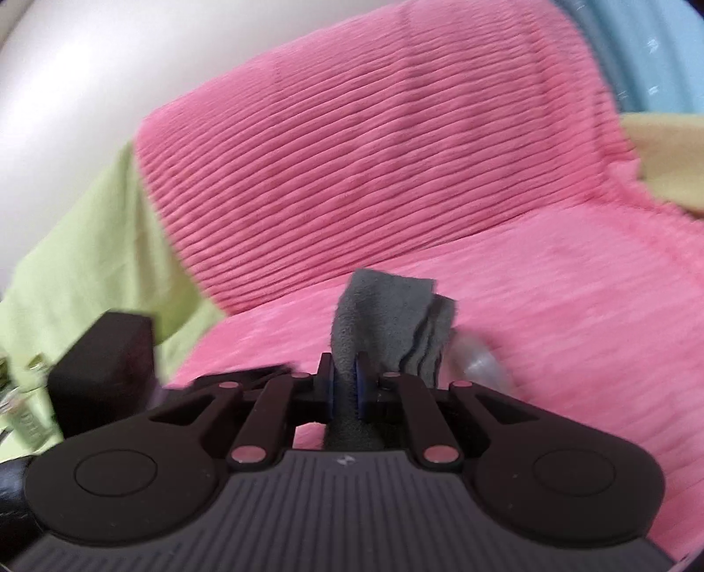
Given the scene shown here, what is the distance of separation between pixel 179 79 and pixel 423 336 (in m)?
0.801

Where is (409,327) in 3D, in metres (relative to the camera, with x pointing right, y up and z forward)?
(0.029, -0.019, 0.165)

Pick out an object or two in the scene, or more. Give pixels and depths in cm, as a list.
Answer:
- grey cloth [387, 317]: 16.7 cm

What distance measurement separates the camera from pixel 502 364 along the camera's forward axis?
0.235 meters

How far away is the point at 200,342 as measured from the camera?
1.749 ft

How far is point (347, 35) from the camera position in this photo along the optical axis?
434 millimetres

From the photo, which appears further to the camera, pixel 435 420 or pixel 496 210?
pixel 496 210

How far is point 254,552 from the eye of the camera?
1.31 inches

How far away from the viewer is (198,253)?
567mm

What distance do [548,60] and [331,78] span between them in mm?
357

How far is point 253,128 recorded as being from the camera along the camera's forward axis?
48.2 cm

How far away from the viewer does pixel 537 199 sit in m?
0.458

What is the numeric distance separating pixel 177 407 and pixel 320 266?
1.600 ft

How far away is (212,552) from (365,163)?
510 mm

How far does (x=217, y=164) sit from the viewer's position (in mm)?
504

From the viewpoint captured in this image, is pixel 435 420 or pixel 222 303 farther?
pixel 222 303

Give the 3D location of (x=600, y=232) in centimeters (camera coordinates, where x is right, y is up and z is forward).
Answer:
(32.5, 7.4, 34.0)

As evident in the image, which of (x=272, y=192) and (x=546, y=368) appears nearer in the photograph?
(x=546, y=368)
